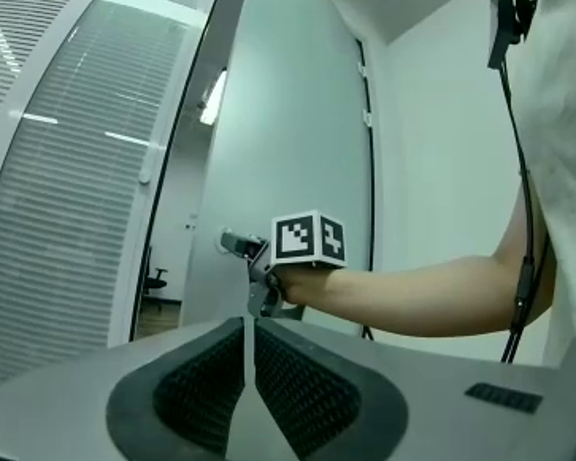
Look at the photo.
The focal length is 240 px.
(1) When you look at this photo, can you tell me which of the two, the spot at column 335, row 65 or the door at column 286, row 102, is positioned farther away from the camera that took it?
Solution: spot at column 335, row 65
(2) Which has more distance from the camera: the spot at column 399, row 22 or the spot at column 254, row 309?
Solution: spot at column 399, row 22
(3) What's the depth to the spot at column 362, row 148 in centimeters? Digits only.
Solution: 102.9
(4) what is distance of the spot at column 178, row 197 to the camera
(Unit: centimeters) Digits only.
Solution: 357.8
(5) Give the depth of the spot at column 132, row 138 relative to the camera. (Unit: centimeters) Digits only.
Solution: 51.7
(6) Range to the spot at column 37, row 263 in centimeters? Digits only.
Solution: 38.8
